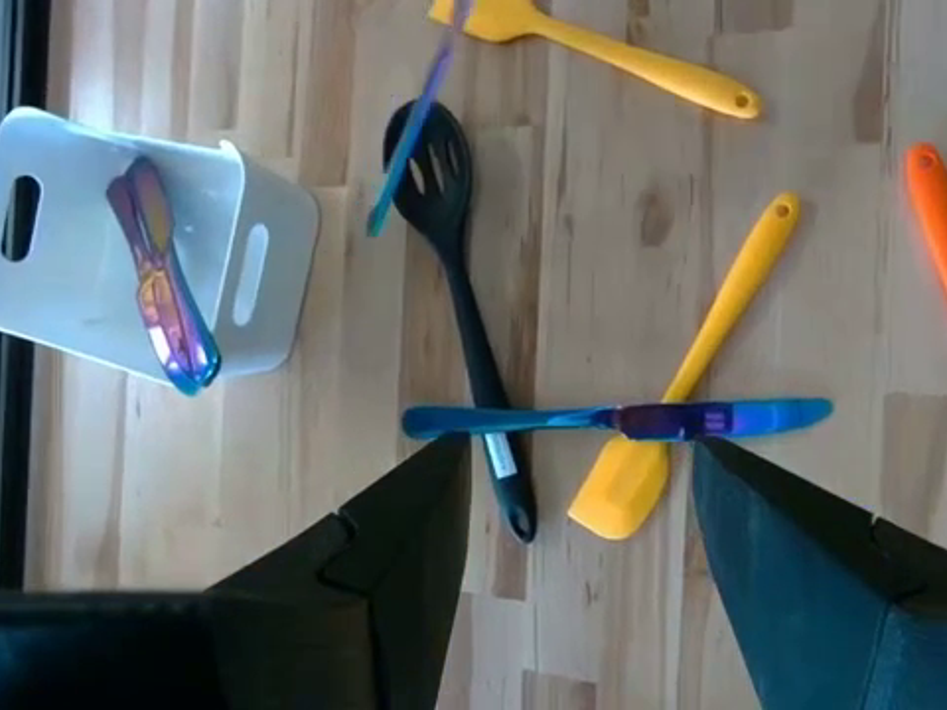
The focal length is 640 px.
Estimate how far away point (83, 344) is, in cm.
39.5
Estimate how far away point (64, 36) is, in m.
0.48
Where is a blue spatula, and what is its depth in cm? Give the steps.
Pixel: (616, 419)
Opposite edges: (401, 425), (823, 418)
Size in the image = sqrt((823 - 401)^2 + (425 - 418)^2) = 422 px
True size ≈ 22.8 cm
Depth = focal length * true size / size in the image = 640 * 22.8 / 422 = 34.6 cm
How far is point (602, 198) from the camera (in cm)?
36.3
